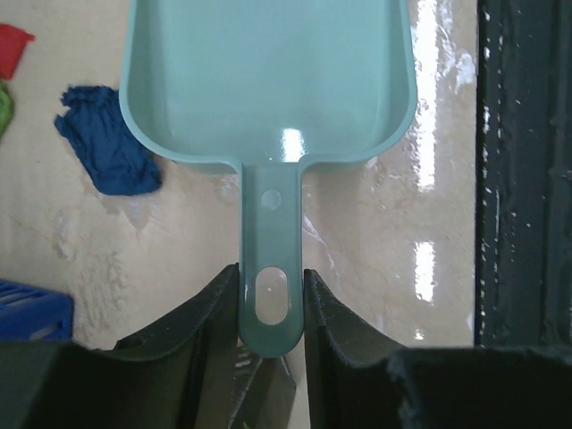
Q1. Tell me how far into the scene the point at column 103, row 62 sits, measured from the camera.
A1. The depth is 28.4 cm.

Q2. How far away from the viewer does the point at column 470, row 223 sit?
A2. Estimated at 25.2 cm.

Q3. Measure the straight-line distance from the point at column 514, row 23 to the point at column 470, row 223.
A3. Estimated: 13.7 cm.

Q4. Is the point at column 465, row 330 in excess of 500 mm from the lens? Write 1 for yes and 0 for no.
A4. 0

